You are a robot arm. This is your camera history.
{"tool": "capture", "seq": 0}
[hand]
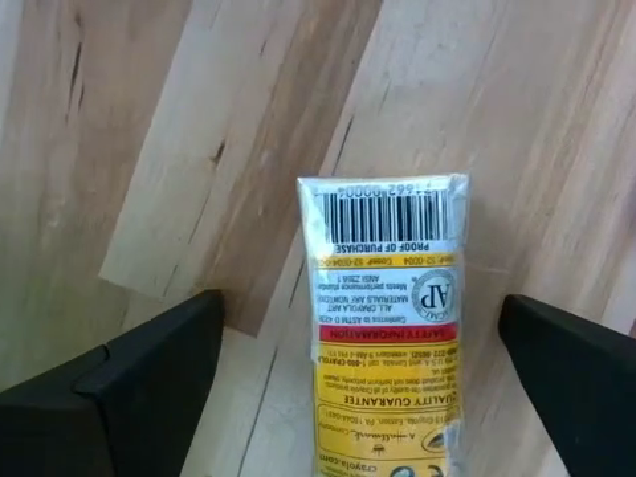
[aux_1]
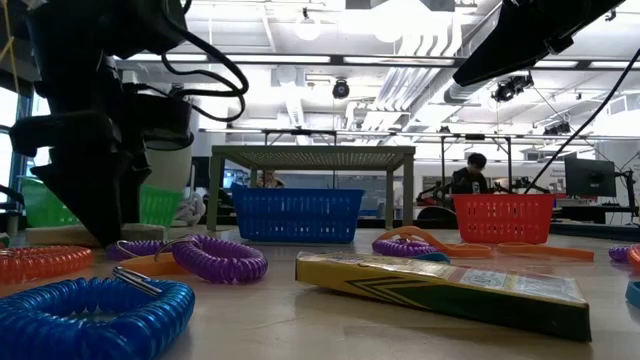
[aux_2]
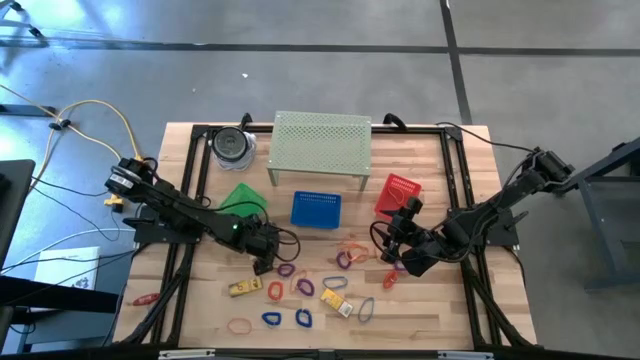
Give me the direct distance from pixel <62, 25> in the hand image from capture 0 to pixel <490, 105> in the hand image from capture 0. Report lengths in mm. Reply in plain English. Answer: About 99 mm apart.
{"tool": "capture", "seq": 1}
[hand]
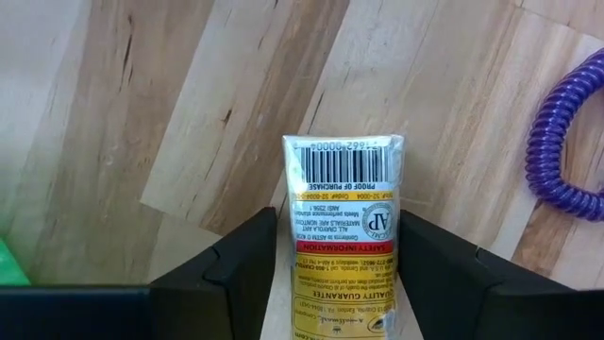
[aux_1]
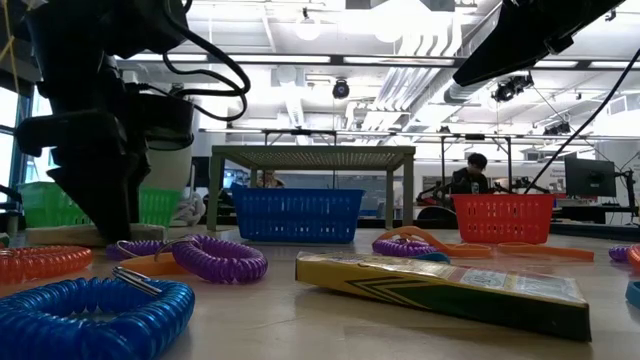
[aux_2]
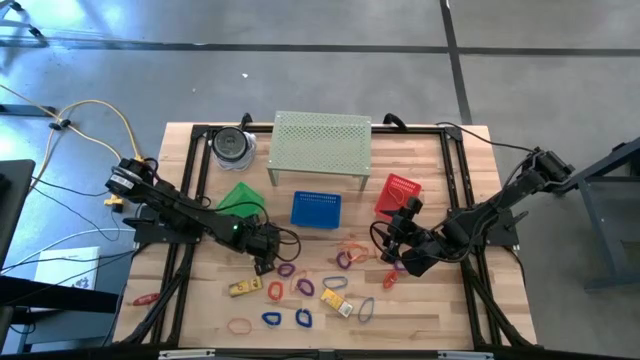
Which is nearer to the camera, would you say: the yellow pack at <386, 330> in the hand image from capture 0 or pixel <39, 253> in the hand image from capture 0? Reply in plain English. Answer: The yellow pack at <386, 330> in the hand image from capture 0 is in front.
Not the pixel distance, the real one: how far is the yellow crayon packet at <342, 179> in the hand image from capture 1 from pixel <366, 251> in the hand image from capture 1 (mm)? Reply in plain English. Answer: Roughly 21 mm in a straight line.
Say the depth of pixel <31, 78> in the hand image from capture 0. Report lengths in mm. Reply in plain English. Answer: Pixel <31, 78> in the hand image from capture 0 sits about 99 mm away.
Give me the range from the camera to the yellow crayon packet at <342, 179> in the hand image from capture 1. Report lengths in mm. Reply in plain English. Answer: It's roughly 81 mm from the lens.
